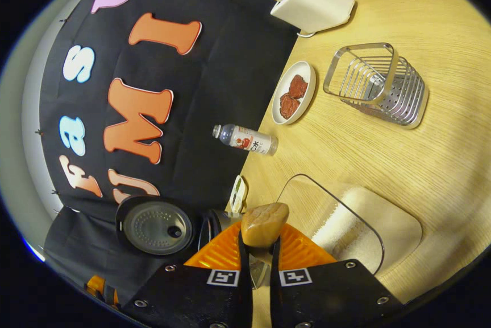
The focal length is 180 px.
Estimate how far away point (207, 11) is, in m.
0.50
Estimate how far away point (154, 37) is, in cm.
49.8
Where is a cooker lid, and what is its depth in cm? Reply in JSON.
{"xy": [157, 226], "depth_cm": 36.8}
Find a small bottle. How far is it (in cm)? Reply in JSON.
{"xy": [244, 138], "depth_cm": 46.9}
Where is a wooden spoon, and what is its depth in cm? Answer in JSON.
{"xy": [264, 224], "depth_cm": 9.2}
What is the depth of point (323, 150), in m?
0.33
